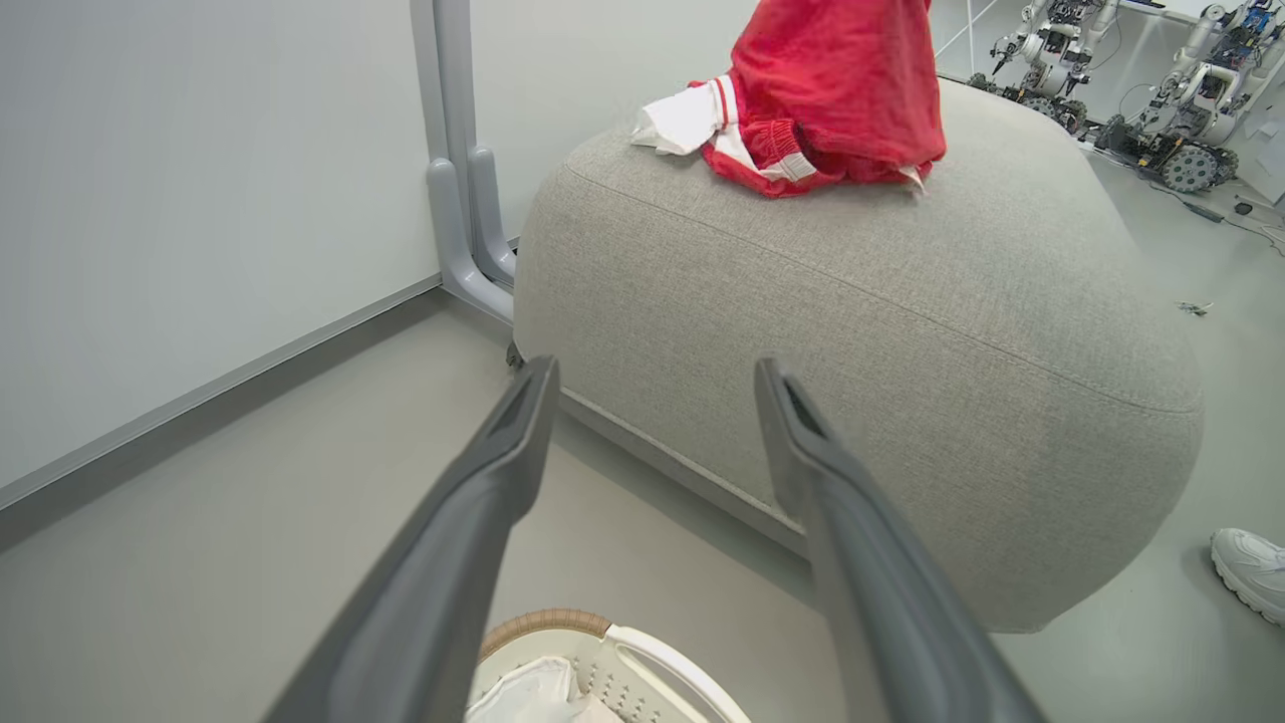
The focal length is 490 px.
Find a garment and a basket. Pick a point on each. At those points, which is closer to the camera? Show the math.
Garment: at (818, 113), depth ≈ 35.0 cm
Basket: at (604, 649), depth ≈ 30.9 cm
Comparison: 30.9 < 35.0
Closer to the camera: basket
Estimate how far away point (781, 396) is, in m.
0.09
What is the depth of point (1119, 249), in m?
0.40
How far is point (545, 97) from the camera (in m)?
0.72
